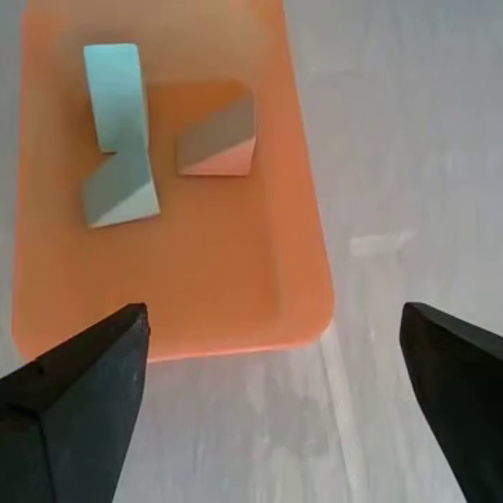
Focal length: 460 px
To drag the tan-and-orange block at (215, 147) away from the light-blue block at (112, 57), should I pull it leftward in the picture?
no
Would the light-blue block at (112, 57) have to shift right in the image to move horizontally toward the tan-and-orange block at (215, 147)?
yes
If the photo were rotated 90 degrees clockwise, which would be further left: the light-blue block at (112, 57) or the tan-and-orange block at (215, 147)?
the tan-and-orange block
